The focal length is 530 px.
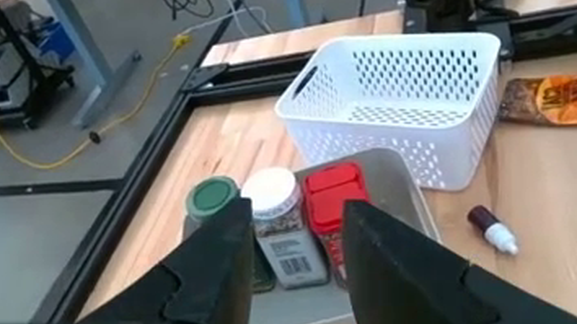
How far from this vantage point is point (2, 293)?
1924 millimetres

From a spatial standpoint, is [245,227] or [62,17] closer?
[245,227]

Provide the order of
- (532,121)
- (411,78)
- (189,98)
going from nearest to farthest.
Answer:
(532,121)
(411,78)
(189,98)

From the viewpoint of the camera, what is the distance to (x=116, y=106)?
278.3 cm

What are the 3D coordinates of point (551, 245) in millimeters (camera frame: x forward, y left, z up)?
(428, -204, -64)

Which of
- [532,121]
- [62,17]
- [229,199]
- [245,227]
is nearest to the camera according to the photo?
[245,227]

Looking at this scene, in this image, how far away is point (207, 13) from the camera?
334.9 cm

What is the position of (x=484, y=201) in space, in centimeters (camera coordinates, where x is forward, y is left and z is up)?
(47.9, -17.1, -3.4)

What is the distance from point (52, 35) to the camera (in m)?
3.214

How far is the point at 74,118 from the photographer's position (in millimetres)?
2830

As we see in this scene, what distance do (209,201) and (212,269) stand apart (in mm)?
353

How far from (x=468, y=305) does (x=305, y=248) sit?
37.0 centimetres

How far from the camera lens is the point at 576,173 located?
1.551 feet

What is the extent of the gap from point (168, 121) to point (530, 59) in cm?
46.1

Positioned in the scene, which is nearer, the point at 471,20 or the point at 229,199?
the point at 229,199

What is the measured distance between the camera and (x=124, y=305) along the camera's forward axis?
0.064m

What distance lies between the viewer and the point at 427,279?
7.2 centimetres

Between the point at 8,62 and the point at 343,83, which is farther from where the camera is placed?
the point at 8,62

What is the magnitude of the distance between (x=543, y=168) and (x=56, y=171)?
2391 mm

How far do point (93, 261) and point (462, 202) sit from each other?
14.87 inches

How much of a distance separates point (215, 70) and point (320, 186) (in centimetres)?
41.5

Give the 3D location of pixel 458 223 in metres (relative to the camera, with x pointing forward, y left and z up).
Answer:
(0.469, -0.146, -0.053)

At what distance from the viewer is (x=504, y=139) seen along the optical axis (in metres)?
0.530
